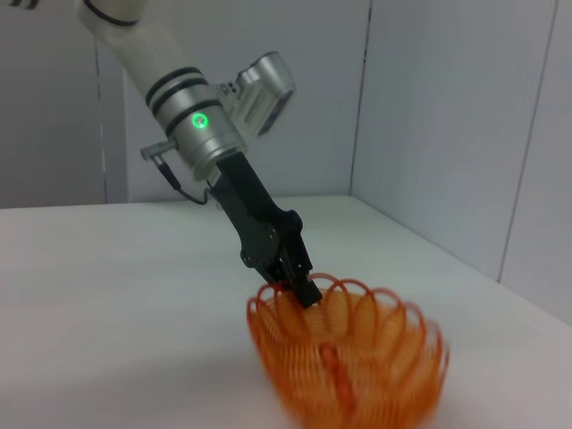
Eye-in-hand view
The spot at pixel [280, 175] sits 95.7 cm from the camera.
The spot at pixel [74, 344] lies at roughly 47.0 cm from the camera.
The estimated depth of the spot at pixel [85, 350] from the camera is 46.2 cm.
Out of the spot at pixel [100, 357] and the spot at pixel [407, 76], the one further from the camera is the spot at pixel [407, 76].
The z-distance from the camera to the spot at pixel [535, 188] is 59.3 cm.
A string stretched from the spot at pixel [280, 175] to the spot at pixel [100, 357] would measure 55.4 cm.
